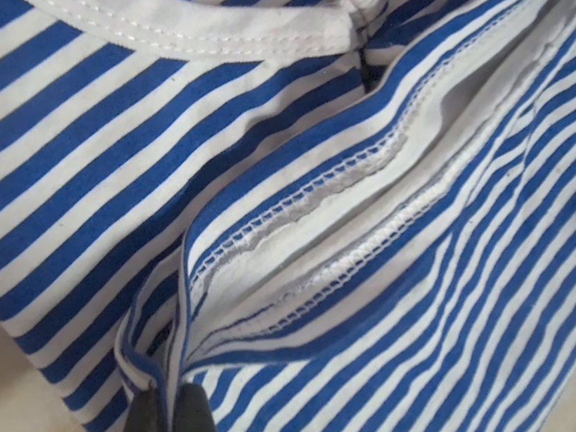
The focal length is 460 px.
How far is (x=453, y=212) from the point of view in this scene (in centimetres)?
16.7

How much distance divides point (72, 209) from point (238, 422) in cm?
7.5

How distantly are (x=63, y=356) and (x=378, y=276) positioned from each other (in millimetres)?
92

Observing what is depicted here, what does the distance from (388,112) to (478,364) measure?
11.0 cm

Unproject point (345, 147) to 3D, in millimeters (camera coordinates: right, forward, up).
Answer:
(14, 131, 18)

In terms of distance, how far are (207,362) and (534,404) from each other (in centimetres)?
16.8

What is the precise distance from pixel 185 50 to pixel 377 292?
0.290 ft

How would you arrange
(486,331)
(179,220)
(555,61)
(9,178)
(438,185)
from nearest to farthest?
(9,178)
(179,220)
(438,185)
(555,61)
(486,331)

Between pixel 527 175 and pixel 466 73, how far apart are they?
6.0cm

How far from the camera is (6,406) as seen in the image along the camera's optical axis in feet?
0.323

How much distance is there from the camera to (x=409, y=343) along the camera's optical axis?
0.170 m

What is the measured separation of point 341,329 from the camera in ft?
0.489

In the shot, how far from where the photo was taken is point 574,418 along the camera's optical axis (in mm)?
297

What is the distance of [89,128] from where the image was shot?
3.76 inches

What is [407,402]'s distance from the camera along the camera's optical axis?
17.9cm

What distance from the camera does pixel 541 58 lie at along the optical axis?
0.568 feet

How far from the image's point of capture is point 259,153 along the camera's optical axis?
4.94 inches

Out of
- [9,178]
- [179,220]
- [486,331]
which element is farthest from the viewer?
[486,331]

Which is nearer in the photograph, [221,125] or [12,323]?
[12,323]

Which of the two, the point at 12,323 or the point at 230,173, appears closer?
the point at 12,323

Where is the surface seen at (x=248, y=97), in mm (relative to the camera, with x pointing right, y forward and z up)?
(-11, 121, 29)

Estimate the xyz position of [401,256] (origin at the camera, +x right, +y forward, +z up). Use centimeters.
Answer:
(3.1, 15.5, -1.0)

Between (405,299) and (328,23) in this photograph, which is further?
(405,299)
